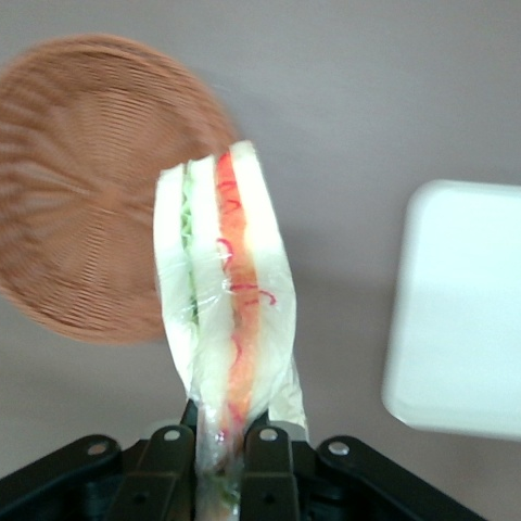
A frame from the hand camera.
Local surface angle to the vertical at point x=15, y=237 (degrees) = 44 degrees
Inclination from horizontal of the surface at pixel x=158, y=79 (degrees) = 65 degrees
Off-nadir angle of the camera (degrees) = 11 degrees
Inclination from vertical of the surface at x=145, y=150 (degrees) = 88 degrees
